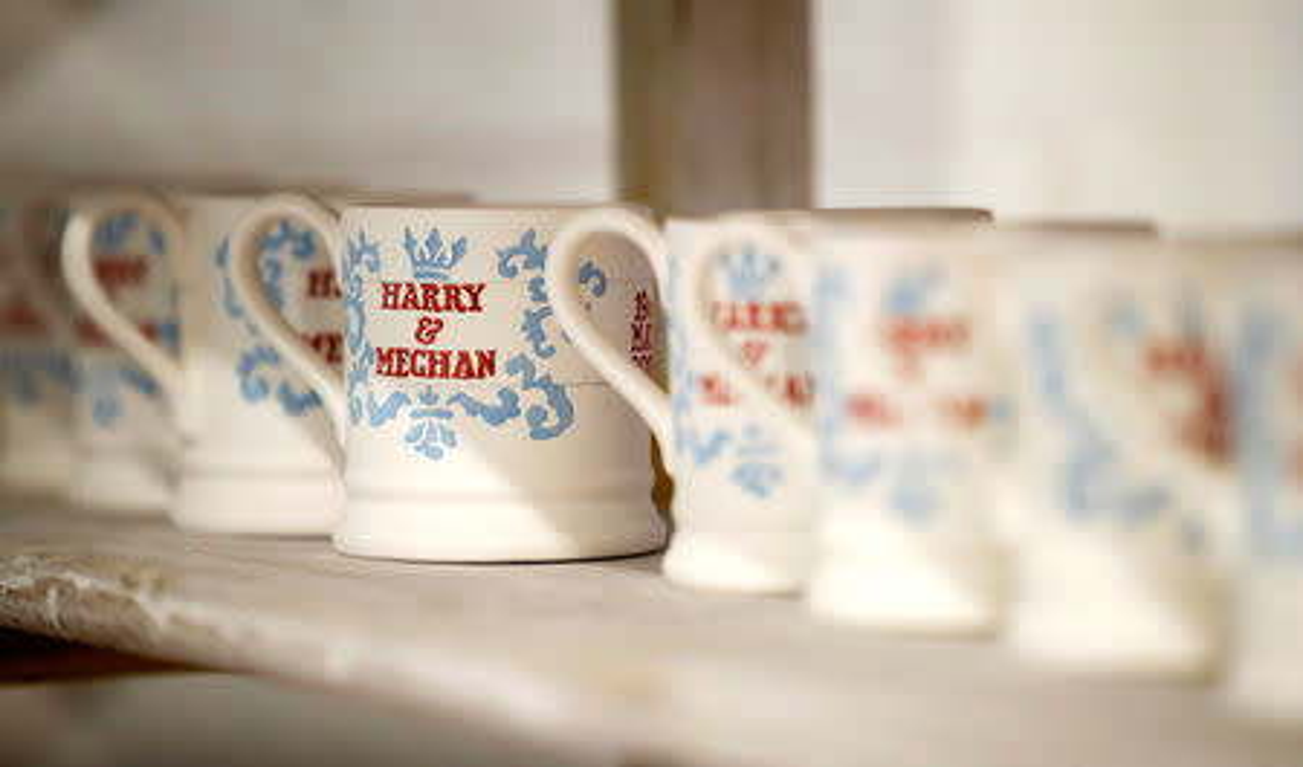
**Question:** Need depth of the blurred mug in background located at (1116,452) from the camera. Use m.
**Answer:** 0.659 meters

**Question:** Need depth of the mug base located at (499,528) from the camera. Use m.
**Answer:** 0.808 meters

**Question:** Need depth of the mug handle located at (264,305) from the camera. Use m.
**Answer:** 0.849 meters

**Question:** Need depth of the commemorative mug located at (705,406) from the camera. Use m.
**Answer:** 0.757 meters

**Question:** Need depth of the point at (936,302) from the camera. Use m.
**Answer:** 0.690 meters

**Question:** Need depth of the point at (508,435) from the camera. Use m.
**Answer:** 0.807 meters

